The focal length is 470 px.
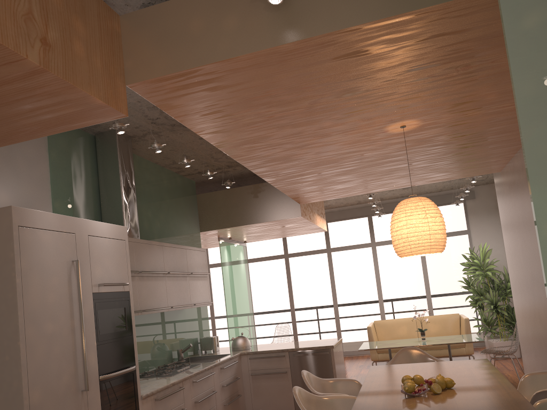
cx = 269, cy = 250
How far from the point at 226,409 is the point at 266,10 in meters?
4.28

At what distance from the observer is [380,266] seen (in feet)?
34.7

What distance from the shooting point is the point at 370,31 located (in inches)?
89.5

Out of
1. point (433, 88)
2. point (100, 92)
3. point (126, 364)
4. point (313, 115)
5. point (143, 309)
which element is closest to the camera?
point (100, 92)

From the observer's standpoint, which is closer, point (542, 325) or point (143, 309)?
point (143, 309)

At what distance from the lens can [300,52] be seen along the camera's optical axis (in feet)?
7.85

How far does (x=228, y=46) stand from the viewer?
93.8 inches

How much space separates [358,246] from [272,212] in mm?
4474

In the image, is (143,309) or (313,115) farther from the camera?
(143,309)

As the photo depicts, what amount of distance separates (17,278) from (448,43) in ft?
8.95

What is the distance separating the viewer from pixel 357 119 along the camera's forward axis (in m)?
3.47

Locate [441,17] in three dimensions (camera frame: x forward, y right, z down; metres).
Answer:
(2.21, 0.81, -1.10)

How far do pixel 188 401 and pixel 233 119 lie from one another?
275 centimetres

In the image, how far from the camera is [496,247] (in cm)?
992

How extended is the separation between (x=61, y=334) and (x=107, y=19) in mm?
1902

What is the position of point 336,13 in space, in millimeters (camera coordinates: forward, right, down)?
(2235, 315, -1127)

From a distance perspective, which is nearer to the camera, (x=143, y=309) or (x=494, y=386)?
(x=494, y=386)

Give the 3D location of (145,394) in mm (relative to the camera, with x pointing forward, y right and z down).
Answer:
(3832, -1013, 1171)

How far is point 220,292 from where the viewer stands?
38.1 ft

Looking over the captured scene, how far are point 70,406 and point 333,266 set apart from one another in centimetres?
833

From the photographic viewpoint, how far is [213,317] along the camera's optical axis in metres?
11.6

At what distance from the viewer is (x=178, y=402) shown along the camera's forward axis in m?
4.34

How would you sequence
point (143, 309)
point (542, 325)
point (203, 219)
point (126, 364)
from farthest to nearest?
1. point (203, 219)
2. point (542, 325)
3. point (143, 309)
4. point (126, 364)
